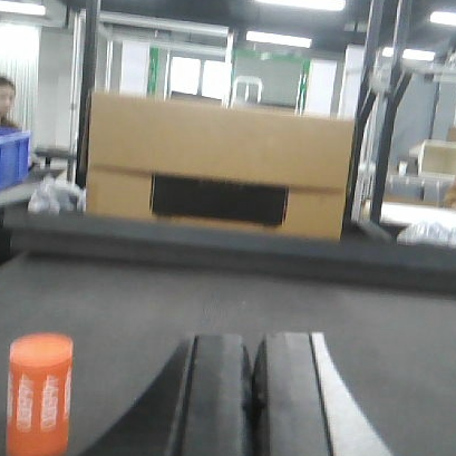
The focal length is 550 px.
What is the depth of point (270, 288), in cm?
87.6
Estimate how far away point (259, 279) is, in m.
0.919
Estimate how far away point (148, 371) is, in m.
0.557
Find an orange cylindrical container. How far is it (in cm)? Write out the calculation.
Location: (40, 357)
Endpoints: (8, 398), (69, 401)
Size in the image = sqrt((69 - 8)^2 + (401 - 398)^2) = 61 px
Physical size: about 4.2 cm
Depth = focal length * physical size / size in the image = 550 * 4.2 / 61 = 37.9 cm
